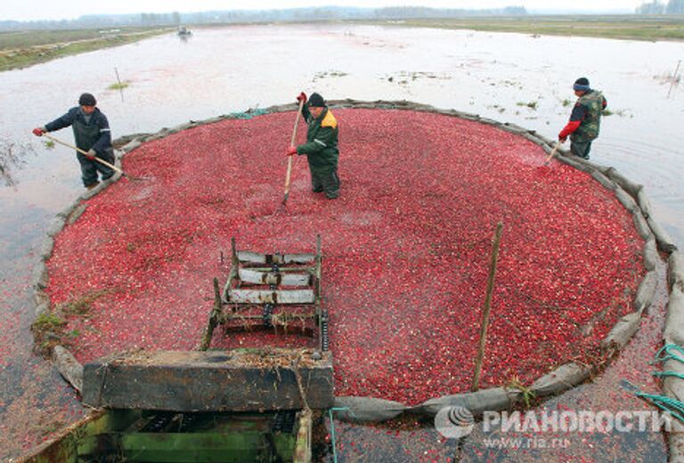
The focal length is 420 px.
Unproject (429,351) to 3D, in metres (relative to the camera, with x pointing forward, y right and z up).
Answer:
(5.58, 1.16, -1.58)

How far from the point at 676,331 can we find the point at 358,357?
443 centimetres

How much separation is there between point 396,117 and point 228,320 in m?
11.8

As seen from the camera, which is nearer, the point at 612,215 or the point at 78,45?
the point at 612,215

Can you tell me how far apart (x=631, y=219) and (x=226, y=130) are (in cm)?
1193

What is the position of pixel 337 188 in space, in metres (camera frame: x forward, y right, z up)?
(9.70, -0.11, 0.99)

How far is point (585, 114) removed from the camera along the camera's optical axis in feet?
35.9

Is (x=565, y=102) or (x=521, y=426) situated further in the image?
(x=565, y=102)

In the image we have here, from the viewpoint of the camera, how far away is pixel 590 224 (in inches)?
332

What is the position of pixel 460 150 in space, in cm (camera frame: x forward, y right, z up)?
(1238, 346, 239)

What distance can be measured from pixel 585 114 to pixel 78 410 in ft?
40.3

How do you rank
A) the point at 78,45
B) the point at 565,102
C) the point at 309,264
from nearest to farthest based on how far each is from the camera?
the point at 309,264, the point at 565,102, the point at 78,45

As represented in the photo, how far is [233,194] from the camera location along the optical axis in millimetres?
9977

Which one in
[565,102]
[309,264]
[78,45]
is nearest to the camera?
[309,264]

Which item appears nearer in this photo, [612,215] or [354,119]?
[612,215]

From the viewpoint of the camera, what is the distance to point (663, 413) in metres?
4.80

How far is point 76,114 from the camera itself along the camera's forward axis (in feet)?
31.8

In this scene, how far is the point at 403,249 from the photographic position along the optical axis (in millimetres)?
7770

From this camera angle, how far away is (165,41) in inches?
2611

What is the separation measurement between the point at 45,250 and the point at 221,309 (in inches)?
183

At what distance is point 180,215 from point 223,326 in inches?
159

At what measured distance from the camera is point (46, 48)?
168ft

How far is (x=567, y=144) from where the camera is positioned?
13.7 metres
